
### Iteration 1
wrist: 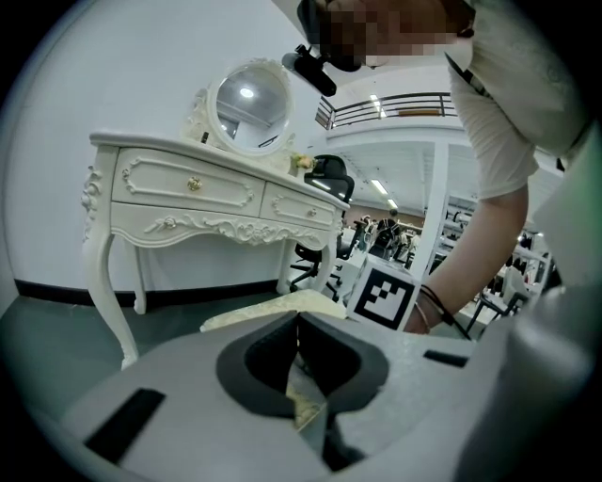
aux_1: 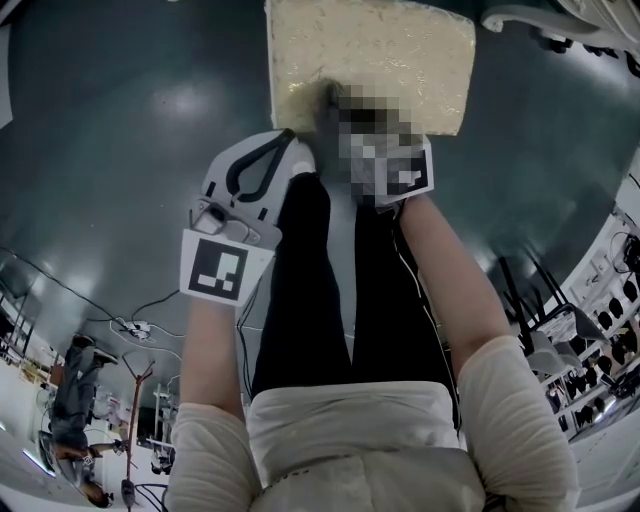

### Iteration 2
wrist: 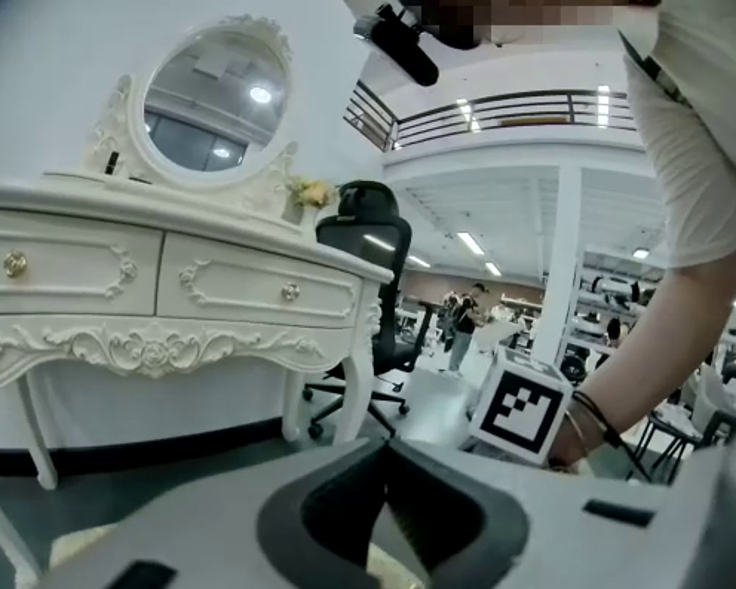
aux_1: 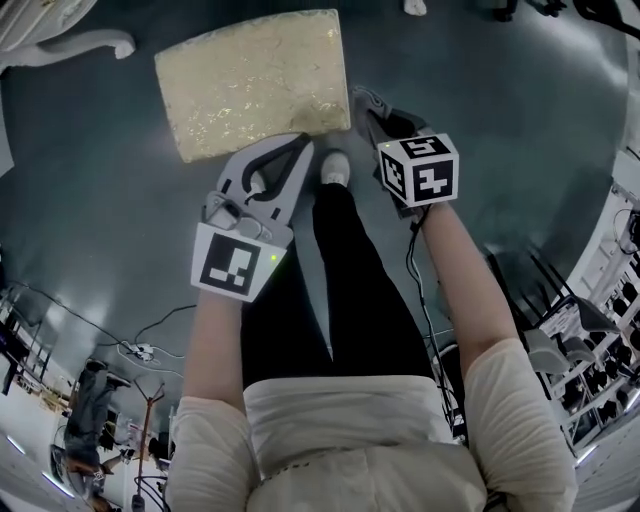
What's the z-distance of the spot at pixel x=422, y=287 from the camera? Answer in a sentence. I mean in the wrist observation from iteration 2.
The camera is separated from the spot at pixel x=422, y=287 by 556.0 centimetres.
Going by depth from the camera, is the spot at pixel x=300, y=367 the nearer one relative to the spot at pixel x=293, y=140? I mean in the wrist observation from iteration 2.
Yes.
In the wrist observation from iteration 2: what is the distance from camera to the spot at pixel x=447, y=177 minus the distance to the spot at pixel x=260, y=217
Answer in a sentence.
How much farther the spot at pixel x=447, y=177 is than the spot at pixel x=260, y=217 from the camera: 209.2 centimetres.
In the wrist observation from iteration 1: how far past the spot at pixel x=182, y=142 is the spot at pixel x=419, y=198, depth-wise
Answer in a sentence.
Behind the spot at pixel x=182, y=142, at a greater camera distance, sits the spot at pixel x=419, y=198, by 382.8 centimetres.
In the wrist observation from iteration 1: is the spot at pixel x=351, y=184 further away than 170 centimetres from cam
No.
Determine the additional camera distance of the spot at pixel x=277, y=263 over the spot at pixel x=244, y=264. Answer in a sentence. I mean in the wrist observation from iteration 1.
The range offset of the spot at pixel x=277, y=263 beyond the spot at pixel x=244, y=264 is 19.6 centimetres.
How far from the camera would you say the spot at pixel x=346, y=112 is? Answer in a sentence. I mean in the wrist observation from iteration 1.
The spot at pixel x=346, y=112 has a depth from the camera of 283.8 centimetres.
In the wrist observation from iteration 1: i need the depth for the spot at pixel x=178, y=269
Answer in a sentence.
The spot at pixel x=178, y=269 has a depth from the camera of 63.6 centimetres.
